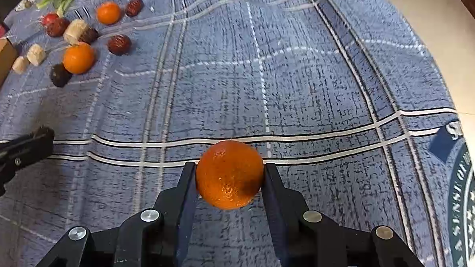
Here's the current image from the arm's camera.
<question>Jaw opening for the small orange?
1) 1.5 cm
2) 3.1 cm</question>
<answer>2) 3.1 cm</answer>
